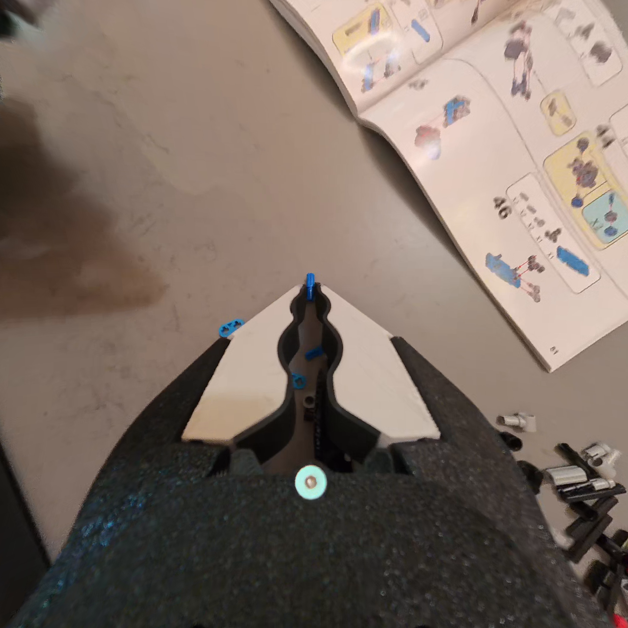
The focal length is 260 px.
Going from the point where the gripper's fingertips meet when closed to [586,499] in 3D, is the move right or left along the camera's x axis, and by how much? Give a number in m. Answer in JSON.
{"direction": "right", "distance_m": 0.144}

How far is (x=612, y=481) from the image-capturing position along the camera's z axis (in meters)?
0.14

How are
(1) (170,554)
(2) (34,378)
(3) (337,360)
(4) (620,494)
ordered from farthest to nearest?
(2) (34,378)
(4) (620,494)
(3) (337,360)
(1) (170,554)

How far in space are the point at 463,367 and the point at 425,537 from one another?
0.13m

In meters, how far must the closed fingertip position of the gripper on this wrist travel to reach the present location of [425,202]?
0.08

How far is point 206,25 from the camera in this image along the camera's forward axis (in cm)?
16.8

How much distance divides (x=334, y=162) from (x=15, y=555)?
28.8cm

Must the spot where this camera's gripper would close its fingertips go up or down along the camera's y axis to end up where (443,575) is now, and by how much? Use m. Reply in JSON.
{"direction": "down", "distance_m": 0.055}

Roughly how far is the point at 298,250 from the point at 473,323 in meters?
0.11

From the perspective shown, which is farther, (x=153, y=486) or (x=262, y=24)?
(x=262, y=24)

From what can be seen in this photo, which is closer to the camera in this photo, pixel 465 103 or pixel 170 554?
pixel 170 554

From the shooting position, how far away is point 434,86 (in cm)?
14.5

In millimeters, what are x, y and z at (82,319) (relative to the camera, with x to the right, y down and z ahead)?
(-144, 4, 164)

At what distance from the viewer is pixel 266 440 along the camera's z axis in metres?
0.07

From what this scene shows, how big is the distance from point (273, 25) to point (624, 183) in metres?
0.23

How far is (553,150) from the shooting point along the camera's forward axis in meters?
0.14

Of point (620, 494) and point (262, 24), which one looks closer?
point (620, 494)

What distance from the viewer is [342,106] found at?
0.16 meters

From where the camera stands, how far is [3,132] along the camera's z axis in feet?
0.56

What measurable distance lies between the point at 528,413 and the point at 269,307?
0.15m

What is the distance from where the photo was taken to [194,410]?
0.07m

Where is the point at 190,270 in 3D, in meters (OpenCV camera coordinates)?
(-0.076, -0.027, 0.162)

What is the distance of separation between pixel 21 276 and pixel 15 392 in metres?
0.07

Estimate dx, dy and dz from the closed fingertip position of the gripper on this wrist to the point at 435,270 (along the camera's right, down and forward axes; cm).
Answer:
(7.2, -1.0, 0.2)

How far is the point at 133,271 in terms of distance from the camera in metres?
0.16

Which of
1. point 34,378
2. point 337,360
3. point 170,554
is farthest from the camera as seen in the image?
point 34,378

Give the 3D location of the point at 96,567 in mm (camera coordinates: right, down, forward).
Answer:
(-34, 40, 41)
